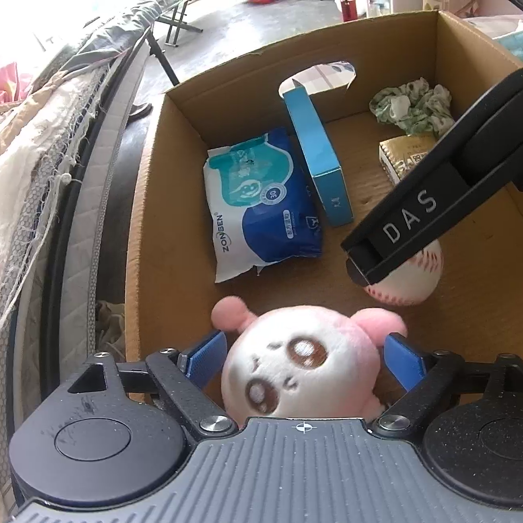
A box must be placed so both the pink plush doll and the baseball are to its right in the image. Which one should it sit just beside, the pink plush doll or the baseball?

the pink plush doll

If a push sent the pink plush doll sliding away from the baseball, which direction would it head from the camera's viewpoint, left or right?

left

